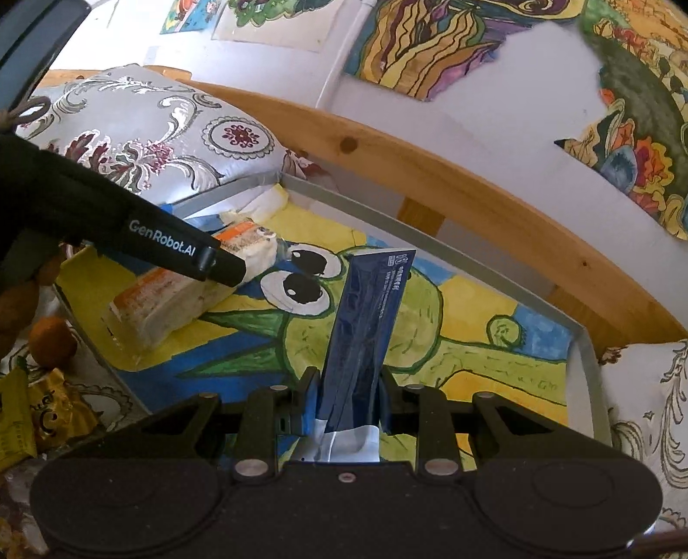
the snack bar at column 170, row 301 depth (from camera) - 161 mm
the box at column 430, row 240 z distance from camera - 293 mm
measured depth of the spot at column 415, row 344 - 222 mm
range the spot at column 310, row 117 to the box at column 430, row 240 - 210 mm
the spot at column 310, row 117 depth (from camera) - 354 mm
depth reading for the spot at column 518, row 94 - 305 mm
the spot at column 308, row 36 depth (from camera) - 390 mm
